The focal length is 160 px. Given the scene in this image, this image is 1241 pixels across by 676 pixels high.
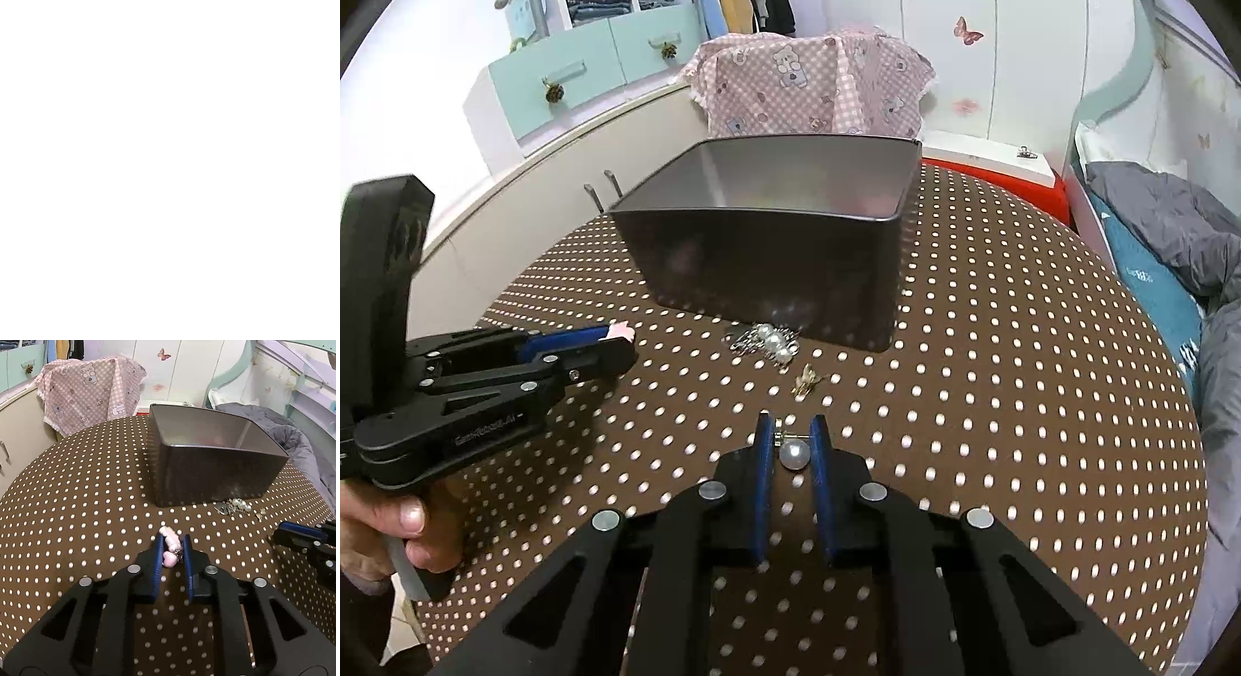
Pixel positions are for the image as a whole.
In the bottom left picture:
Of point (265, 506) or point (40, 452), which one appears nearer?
point (265, 506)

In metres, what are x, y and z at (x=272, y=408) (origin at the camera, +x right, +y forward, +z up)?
(1.266, 1.352, 1.193)

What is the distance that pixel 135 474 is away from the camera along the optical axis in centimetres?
17.2

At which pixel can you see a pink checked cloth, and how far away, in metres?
(89,392), 0.601 metres

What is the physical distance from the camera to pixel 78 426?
2.436ft

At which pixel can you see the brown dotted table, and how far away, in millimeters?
(68,508), 133 millimeters

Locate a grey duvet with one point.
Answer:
[301, 448]

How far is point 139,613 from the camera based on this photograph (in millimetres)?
92

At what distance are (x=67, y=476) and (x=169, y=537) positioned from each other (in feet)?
0.45

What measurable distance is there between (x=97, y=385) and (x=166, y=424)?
0.77 m

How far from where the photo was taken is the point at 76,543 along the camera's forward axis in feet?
0.38

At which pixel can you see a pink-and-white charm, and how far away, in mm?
(169, 559), 114 mm

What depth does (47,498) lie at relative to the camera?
0.438 feet

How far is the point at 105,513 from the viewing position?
13.7cm

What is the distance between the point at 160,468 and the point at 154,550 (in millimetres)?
60

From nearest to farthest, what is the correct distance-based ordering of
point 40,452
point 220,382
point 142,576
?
point 142,576
point 40,452
point 220,382

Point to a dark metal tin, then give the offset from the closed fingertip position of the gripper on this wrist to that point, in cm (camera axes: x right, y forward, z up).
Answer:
(219, 474), offset (4.0, -0.3, 5.6)

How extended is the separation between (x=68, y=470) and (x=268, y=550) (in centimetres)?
23.9

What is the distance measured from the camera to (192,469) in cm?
11.9

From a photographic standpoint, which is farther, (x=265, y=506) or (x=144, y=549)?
(x=265, y=506)

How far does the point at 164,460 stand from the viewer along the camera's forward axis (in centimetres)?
10.9

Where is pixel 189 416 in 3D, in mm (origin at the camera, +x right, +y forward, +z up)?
(26, 168, 109)
